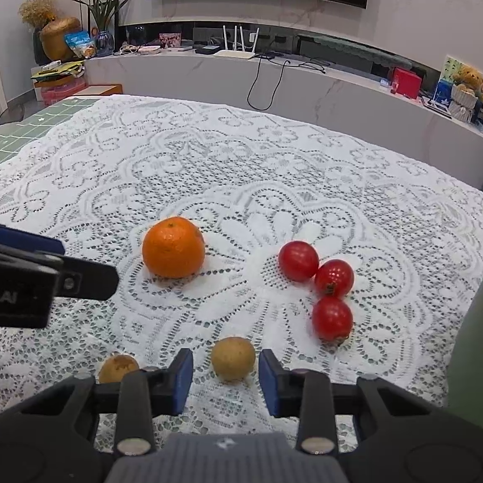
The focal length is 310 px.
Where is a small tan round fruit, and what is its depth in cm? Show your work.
Position in the image: (232, 355)
Edges: (233, 337), (233, 380)
Size in pixels = 380 − 337 = 43 px
Physical size ≈ 2.6 cm
Depth = focal length × physical size ÷ size in pixels = 310 × 2.6 ÷ 43 = 18.7 cm
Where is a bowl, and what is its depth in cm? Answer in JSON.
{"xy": [479, 397], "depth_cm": 12.1}
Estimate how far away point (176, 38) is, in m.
1.468
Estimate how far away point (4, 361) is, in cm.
18.4
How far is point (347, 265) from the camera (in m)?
0.218
